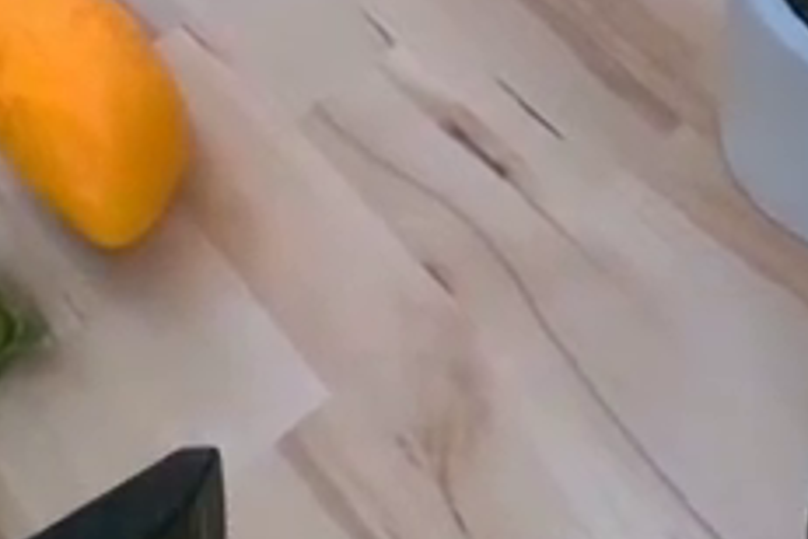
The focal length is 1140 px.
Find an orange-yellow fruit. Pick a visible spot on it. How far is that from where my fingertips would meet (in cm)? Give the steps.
Where the fingertips would meet: at (528, 500), depth ≈ 10.9 cm
Orange-yellow fruit: at (68, 89), depth ≈ 31.8 cm
Ahead = object depth − fingertip depth = 31.8 − 10.9 = 20.9 cm
Right of the fingertips ≈ -10.8 cm
Down from the fingertips ≈ -7.9 cm
Straight-line distance = √(ahead² + right² + down²) = √(20.9² + (-10.8)² + (-7.9)²) = 24.8 cm
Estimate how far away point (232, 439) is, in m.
0.316
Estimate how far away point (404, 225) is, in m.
0.336
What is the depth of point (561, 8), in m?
0.361
